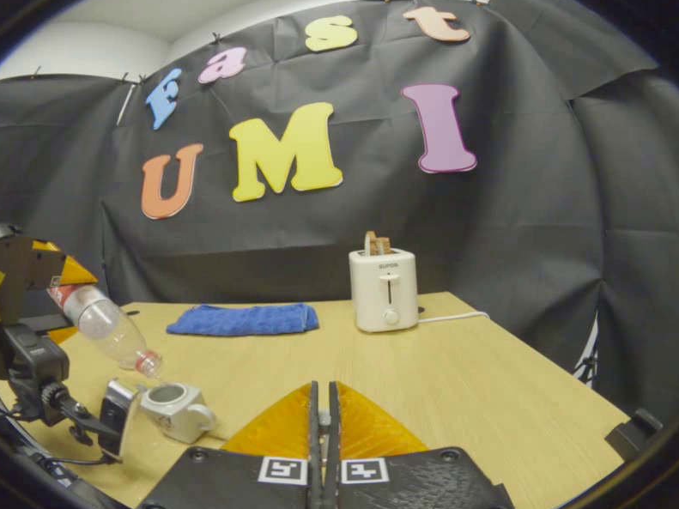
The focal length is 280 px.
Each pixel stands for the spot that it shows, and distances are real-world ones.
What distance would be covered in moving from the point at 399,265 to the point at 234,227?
0.55 meters

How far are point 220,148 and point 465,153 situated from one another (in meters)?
0.77

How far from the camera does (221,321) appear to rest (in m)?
0.56

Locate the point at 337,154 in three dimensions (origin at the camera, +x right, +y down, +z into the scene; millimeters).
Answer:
(-3, -318, 718)

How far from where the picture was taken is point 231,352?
0.44 metres

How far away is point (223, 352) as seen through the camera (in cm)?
43.7

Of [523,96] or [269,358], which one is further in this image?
[523,96]

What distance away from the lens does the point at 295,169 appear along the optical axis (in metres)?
0.76

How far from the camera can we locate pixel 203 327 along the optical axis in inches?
20.85

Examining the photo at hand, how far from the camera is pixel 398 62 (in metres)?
0.64

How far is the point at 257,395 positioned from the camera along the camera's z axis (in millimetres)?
297

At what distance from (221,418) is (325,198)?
64.0cm

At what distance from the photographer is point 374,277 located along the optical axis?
1.620 feet

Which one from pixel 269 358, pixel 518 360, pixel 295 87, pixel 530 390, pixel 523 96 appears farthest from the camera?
pixel 295 87

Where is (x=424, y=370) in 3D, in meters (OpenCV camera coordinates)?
(0.119, 0.179, 0.332)

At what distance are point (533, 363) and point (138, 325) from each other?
86.2 cm

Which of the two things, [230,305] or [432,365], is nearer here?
[432,365]

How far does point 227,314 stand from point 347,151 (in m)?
0.58

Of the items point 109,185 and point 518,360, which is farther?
point 109,185

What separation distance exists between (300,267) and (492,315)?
0.56 m

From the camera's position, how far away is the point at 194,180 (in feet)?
2.77

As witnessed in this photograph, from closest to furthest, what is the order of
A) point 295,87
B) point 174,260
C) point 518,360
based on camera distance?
point 518,360, point 295,87, point 174,260

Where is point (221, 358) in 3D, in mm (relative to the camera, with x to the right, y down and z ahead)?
(-204, 203, 409)
